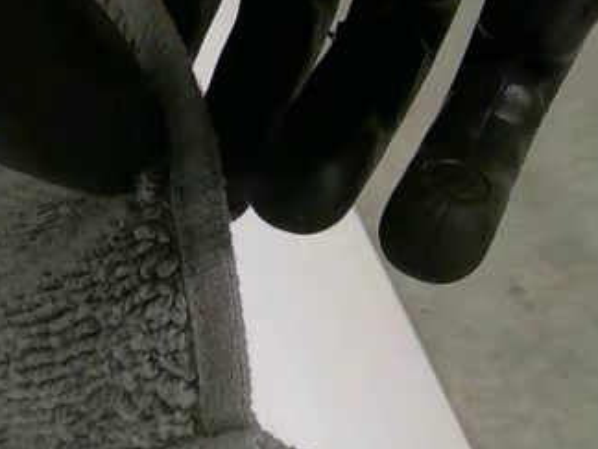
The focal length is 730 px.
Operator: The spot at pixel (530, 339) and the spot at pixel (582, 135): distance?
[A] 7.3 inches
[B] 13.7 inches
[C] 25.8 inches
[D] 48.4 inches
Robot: A
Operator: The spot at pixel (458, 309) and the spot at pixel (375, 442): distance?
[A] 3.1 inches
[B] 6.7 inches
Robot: B
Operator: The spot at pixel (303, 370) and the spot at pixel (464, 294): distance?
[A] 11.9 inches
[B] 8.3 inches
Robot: B
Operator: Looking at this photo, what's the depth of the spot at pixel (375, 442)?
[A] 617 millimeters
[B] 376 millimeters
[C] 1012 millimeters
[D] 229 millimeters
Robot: A
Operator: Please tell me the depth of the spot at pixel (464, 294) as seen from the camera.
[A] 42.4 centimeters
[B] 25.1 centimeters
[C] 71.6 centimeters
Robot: C
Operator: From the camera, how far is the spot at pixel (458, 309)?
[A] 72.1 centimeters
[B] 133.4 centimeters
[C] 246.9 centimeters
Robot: A
